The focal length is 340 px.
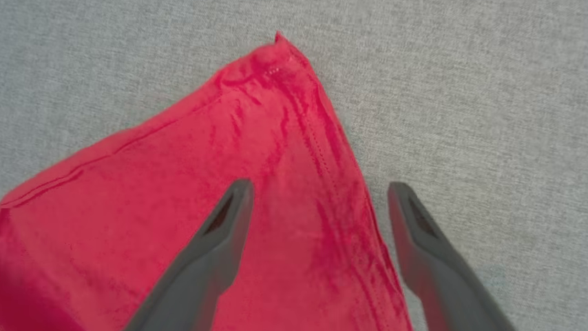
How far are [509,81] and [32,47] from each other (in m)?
0.26

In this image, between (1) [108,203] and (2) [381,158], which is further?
(1) [108,203]

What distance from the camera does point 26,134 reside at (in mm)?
192

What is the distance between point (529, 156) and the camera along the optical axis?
155 mm

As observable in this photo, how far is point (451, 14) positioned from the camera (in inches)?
6.28

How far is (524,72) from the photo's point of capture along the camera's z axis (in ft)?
0.51

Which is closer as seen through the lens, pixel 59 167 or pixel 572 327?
pixel 572 327

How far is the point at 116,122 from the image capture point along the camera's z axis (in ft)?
0.60

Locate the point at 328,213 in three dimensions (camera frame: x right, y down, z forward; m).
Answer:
(0.017, 0.023, 0.165)

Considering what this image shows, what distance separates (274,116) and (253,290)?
0.09 m

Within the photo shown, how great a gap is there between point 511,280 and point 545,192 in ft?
0.15

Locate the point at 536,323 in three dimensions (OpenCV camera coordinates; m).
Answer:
(0.117, 0.076, 0.157)

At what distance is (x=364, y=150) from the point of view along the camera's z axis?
0.541ft

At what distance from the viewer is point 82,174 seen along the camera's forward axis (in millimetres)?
187

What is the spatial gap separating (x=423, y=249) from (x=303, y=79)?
0.11 meters

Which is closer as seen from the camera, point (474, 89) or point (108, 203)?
point (474, 89)

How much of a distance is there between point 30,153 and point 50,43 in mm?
63

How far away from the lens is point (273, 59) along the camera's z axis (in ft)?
0.54

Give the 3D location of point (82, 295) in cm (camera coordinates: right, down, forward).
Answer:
(-11.6, 7.1, 18.8)

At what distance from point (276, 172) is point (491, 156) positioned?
0.10 m

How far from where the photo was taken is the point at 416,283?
0.268 ft
